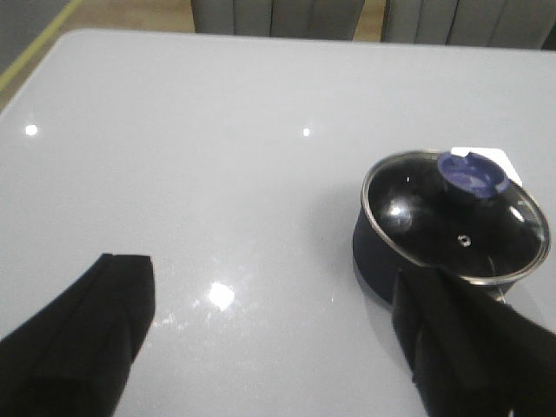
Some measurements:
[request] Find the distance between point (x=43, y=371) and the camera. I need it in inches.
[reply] 2.7 in
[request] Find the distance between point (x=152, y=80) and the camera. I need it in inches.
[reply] 27.3 in
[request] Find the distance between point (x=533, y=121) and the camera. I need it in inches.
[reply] 26.8 in
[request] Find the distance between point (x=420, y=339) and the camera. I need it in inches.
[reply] 3.6 in
